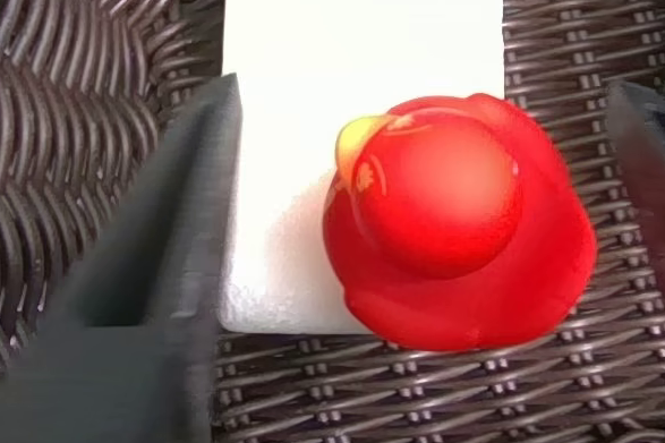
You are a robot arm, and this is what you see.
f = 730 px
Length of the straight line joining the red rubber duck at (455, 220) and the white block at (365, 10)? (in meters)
0.064
